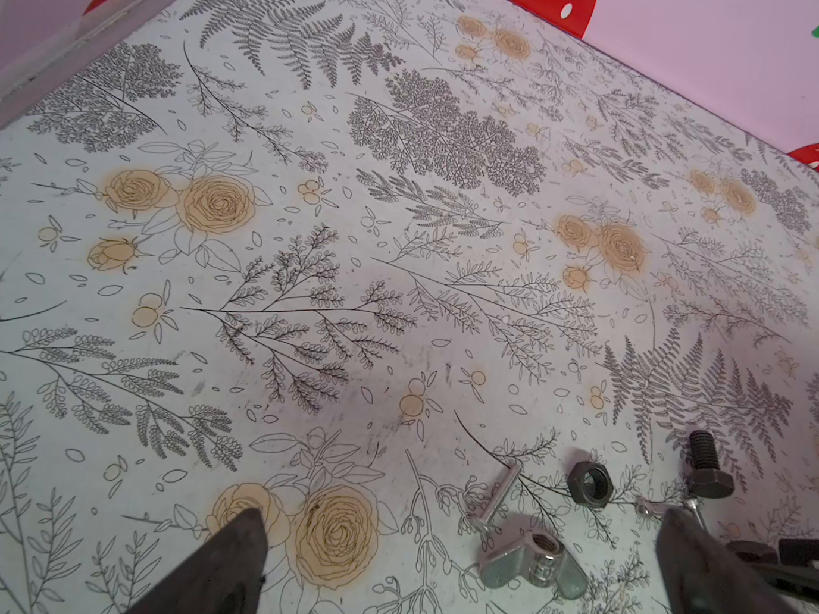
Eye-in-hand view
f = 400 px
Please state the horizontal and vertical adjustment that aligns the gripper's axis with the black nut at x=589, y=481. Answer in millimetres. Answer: 68 millimetres to the right, then 100 millimetres down
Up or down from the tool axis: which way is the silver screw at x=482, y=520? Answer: down
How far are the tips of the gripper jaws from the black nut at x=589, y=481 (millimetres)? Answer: 153 millimetres
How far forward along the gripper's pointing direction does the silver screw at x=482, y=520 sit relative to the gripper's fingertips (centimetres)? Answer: 6.9 centimetres
